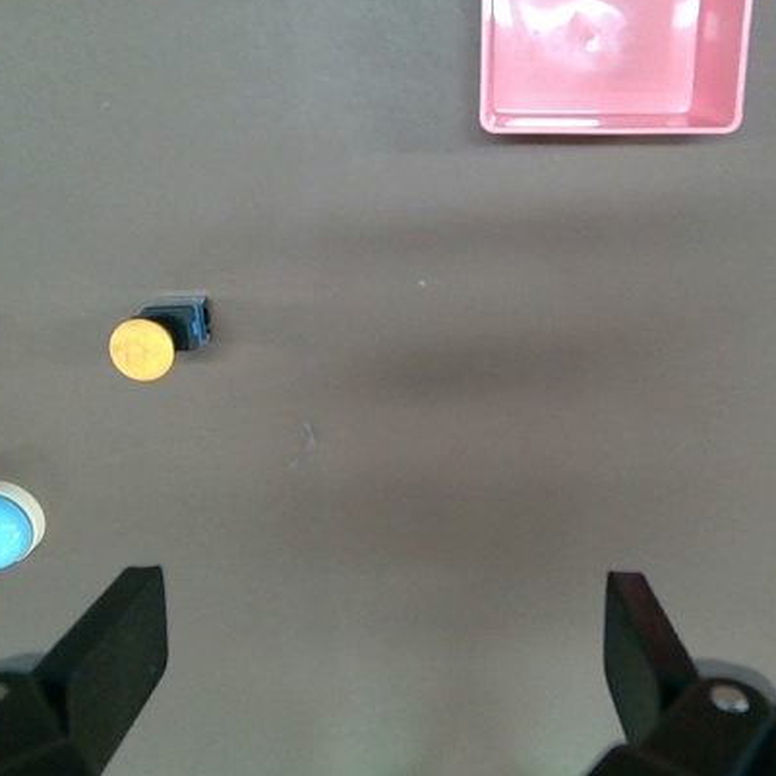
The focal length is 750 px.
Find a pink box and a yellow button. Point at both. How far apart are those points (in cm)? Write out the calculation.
Pink box: pixel (616, 26), depth ≈ 46.4 cm
Yellow button: pixel (142, 345), depth ≈ 44.8 cm
Difference across the image ≈ 35.0 cm
Depth difference = 46.4 - 44.8 = 1.6 cm
Distance = √(difference across the image² + depth difference²) = √(35.0² + 1.6²) = 35.0 cm
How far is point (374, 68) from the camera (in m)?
0.475
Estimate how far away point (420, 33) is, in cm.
46.9
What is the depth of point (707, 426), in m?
0.538
